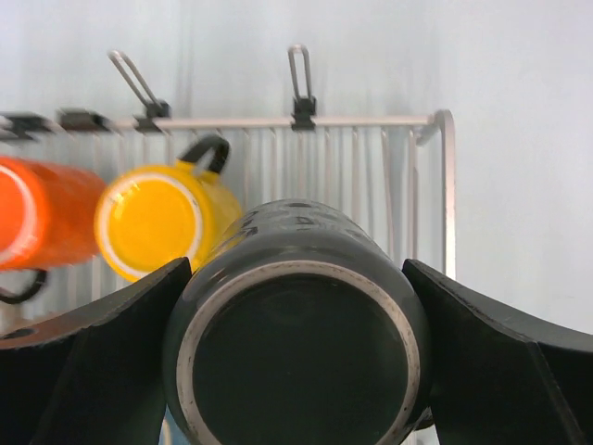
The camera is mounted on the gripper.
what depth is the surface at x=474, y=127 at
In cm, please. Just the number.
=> 33.8
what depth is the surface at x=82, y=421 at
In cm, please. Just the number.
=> 7.3
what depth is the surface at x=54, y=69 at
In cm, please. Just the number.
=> 37.7
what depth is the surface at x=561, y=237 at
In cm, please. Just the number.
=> 32.9
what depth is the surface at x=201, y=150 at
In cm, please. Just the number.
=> 26.0
